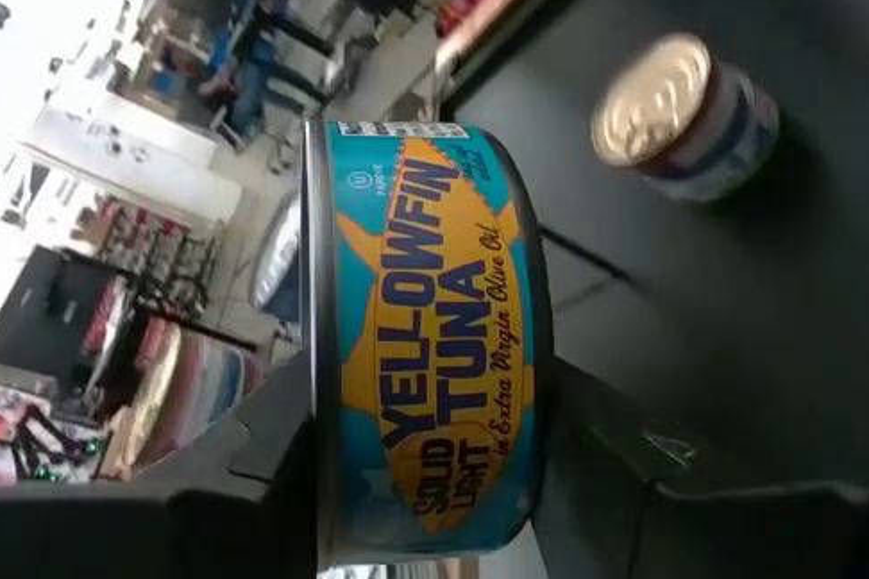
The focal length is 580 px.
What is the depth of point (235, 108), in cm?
509.1
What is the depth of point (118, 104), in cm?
526.9
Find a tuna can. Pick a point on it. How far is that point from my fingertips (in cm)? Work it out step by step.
Where the fingertips would meet: pixel (423, 364), depth: about 11.0 cm
Tuna can: pixel (683, 124), depth: about 33.6 cm
Ahead = object depth - fingertip depth = 33.6 - 11.0 = 22.6 cm
Right of the fingertips: about 17.3 cm
Down from the fingertips: about -10.0 cm
Total distance = sqrt(ahead^2 + right^2 + down^2) = sqrt(22.6^2 + 17.3^2 + (-10.0)^2) = 30.2 cm
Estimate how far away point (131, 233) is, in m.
5.270
